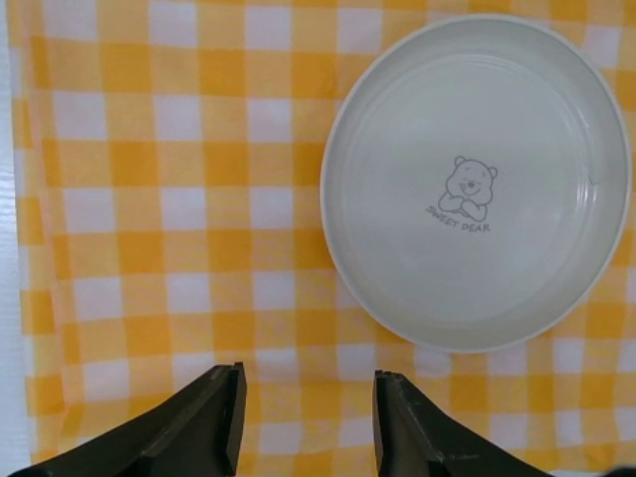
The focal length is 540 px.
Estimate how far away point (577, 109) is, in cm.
33.5
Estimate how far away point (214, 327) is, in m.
0.34
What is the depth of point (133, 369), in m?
0.33
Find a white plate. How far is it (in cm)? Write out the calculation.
Location: (478, 168)
Edges: (359, 300), (591, 67)
Apparent size = √((591 - 359)² + (300 - 67)²) = 329 px
Actual size ≈ 19.6 cm
Depth = focal length · actual size / apparent size = 540 · 19.6 / 329 = 32.2 cm
